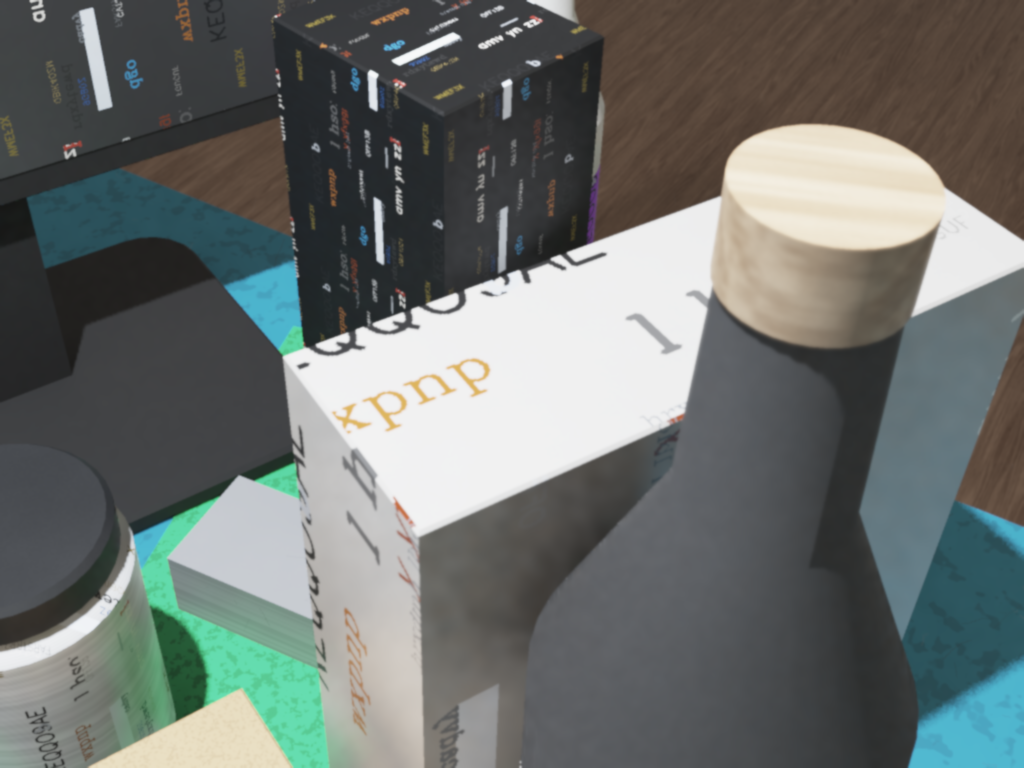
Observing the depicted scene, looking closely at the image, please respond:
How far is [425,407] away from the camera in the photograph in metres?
0.280

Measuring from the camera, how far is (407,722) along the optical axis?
30.8cm

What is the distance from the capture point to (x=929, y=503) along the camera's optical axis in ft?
1.238

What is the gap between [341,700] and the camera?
0.357 m

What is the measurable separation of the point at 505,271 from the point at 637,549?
0.205 metres

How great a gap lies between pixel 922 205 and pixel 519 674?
0.164 m

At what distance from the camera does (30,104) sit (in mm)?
484

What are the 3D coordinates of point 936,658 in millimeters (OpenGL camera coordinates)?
(156, -101, -496)

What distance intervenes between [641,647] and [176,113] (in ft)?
1.186

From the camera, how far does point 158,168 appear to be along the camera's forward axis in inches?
88.55

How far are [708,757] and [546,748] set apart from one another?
35 mm

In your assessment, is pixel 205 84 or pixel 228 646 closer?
pixel 228 646

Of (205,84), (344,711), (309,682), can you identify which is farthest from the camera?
(205,84)

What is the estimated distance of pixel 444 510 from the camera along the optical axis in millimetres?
259

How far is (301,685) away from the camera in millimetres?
478

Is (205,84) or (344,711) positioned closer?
(344,711)

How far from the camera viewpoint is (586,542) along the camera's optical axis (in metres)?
0.289

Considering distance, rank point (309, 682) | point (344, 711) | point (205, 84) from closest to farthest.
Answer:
point (344, 711)
point (309, 682)
point (205, 84)

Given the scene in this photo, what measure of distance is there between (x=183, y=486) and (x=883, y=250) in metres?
0.404

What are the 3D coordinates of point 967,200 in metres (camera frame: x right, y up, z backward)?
(0.763, 0.307, -2.254)

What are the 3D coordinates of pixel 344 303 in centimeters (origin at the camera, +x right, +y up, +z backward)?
(-5.7, 2.7, -45.5)

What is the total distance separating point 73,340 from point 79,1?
173mm
